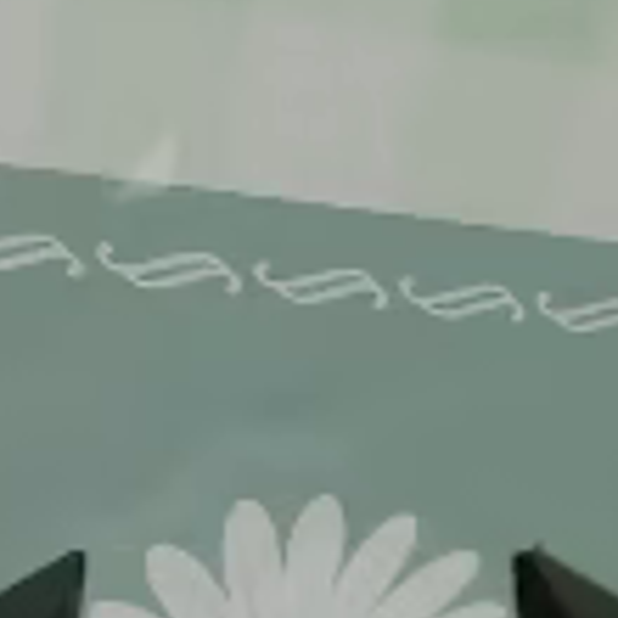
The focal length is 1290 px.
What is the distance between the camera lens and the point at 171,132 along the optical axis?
277mm

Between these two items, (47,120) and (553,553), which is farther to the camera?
(553,553)

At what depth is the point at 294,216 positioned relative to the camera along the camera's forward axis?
11.44 inches

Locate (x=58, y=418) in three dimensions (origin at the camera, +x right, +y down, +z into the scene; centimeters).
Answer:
(-5.7, 2.5, 29.1)

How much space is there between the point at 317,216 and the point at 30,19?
7.6 cm

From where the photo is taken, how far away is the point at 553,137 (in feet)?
0.992

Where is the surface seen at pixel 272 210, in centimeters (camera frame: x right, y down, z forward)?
(-0.8, -2.2, 28.9)

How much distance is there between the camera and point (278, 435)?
0.307m

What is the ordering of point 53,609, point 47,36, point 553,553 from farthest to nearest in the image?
point 553,553, point 47,36, point 53,609

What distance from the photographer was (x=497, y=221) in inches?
12.02

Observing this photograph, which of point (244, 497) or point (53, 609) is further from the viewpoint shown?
point (244, 497)

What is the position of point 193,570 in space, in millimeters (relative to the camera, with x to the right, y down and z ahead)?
(-28, 64, 313)

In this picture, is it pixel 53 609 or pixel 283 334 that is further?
pixel 283 334

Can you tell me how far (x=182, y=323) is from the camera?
29.1cm

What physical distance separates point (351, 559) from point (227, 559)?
0.032 metres

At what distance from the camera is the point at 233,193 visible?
28.5 cm

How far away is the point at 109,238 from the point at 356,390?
0.071 meters

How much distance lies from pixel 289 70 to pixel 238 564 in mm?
121

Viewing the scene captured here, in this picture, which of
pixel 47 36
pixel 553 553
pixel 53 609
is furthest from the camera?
pixel 553 553

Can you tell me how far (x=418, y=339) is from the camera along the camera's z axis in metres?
0.309

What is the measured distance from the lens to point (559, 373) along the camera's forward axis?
324 millimetres
